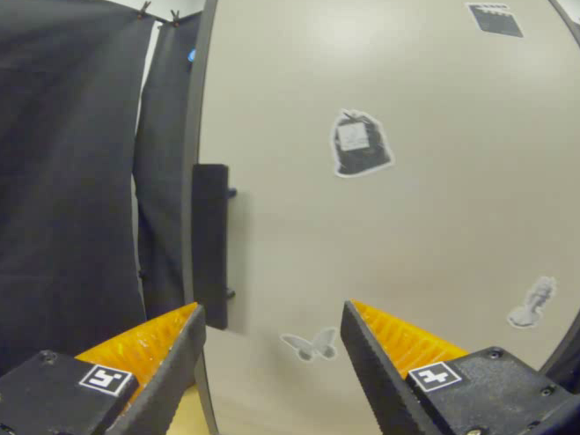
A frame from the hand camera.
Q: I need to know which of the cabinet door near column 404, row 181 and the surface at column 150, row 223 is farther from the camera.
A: the surface at column 150, row 223
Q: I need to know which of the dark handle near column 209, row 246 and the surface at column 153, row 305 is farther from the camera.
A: the surface at column 153, row 305
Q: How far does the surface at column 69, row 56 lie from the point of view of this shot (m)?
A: 0.525 metres
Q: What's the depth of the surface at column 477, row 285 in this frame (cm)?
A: 16.5 centimetres
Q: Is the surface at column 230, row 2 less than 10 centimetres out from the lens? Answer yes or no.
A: no
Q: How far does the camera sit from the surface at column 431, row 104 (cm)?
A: 16.7 centimetres
